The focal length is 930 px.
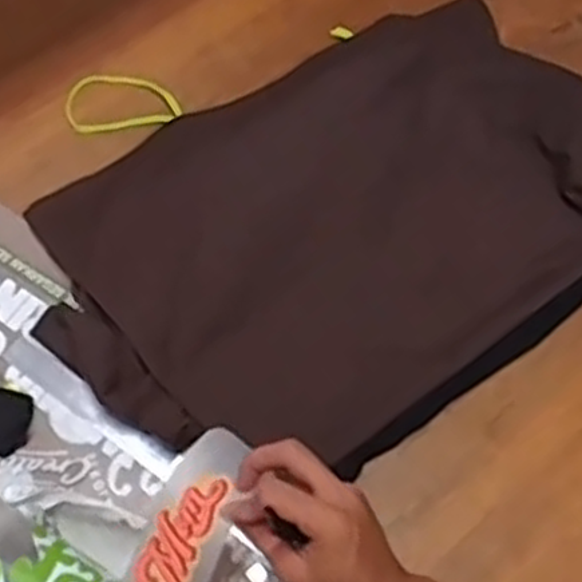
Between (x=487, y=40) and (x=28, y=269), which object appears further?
(x=487, y=40)

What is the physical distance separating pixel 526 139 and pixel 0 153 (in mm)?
498

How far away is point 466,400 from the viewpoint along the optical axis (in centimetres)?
83.0

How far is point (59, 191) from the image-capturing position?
0.861 meters

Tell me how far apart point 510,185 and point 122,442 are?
427mm

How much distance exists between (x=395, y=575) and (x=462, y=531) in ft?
0.678

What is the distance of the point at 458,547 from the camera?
768 millimetres

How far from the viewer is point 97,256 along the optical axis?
0.812 meters

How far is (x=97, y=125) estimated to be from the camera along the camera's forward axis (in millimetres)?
893

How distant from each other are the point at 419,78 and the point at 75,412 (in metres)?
0.457

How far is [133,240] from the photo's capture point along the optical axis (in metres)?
0.828

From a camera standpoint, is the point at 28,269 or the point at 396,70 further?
the point at 396,70

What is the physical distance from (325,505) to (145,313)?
276 millimetres

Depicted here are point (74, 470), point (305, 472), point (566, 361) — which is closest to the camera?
point (305, 472)

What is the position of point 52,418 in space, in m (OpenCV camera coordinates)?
(-0.198, 0.106, 0.777)

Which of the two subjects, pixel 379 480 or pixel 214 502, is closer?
pixel 214 502

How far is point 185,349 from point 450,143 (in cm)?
32.4

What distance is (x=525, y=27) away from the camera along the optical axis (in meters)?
1.015

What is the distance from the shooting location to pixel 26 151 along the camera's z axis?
87.3 cm

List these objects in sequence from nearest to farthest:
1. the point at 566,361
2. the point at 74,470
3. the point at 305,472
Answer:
the point at 305,472 < the point at 74,470 < the point at 566,361

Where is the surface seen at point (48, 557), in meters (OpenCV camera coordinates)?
(-0.169, 0.186, 0.655)

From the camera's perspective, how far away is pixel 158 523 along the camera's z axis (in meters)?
0.631

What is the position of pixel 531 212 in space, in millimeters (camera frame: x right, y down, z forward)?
(226, -74, 885)
